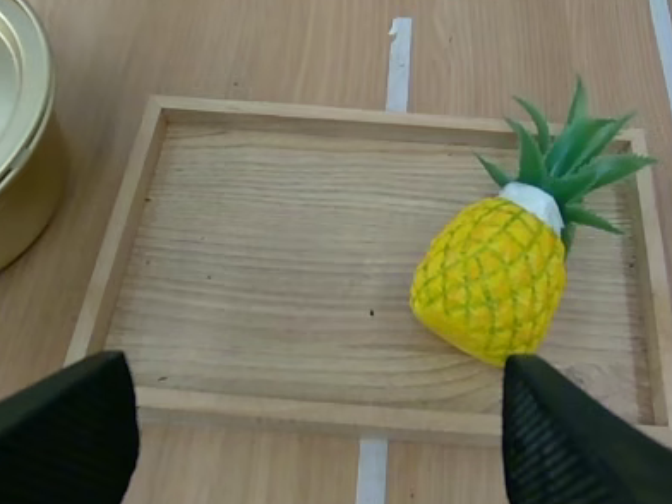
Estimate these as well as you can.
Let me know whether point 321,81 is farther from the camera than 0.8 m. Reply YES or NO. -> NO.
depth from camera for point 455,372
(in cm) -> 29.6 cm.
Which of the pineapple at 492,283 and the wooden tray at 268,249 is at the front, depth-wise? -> The pineapple.
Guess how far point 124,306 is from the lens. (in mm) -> 320 mm.
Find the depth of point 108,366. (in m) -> 0.113 m.
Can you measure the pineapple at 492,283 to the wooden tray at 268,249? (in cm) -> 12.0 cm.
